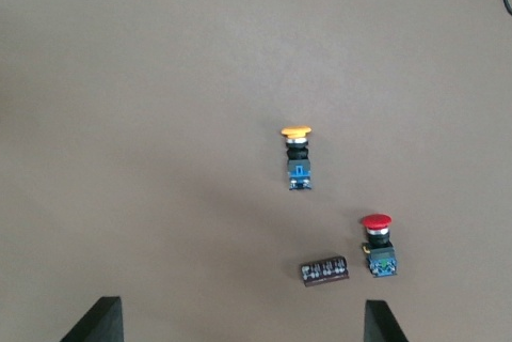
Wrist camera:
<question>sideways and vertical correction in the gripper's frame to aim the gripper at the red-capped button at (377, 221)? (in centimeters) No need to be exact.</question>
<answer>The gripper should go 15cm right and 7cm down.</answer>
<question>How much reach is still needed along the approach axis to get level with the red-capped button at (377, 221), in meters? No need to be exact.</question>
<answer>About 0.38m.</answer>
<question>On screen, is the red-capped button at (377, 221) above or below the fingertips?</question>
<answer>In the image, the red-capped button at (377, 221) is above the fingertips.</answer>
